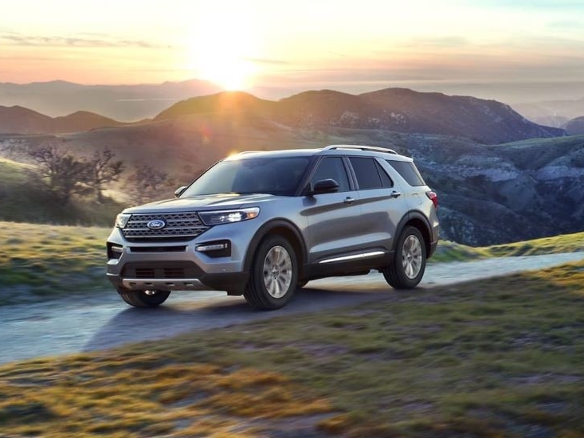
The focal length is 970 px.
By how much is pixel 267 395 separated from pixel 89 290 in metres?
8.03

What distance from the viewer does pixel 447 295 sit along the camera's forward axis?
40.4 feet

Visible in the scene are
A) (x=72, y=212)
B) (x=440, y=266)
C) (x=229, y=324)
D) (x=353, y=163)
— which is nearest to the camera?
(x=229, y=324)

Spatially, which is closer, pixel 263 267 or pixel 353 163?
pixel 263 267

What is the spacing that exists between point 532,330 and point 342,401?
11.1 ft

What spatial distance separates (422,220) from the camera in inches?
550

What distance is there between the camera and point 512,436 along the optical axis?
19.2ft

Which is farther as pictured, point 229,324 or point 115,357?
point 229,324

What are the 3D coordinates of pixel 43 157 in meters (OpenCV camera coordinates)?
(-16.45, -4.09, 63.75)

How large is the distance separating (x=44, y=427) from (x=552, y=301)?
699cm

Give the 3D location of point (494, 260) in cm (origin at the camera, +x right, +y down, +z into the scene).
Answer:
(387, 80, 1870)

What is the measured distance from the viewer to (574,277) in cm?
1352

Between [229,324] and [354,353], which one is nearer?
[354,353]

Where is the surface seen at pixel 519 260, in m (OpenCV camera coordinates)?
(4.27, 0.77, 18.43)

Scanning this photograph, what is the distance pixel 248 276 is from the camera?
1085 cm

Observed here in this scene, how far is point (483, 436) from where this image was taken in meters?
5.82

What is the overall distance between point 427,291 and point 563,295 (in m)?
1.97

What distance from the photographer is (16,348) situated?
29.6 feet

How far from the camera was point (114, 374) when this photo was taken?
24.2ft

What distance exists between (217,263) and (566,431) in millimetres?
5300

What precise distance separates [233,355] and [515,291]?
5350mm

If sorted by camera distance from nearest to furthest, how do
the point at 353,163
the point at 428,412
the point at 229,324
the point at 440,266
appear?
the point at 428,412 → the point at 229,324 → the point at 353,163 → the point at 440,266

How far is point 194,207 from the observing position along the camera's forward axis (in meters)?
10.9
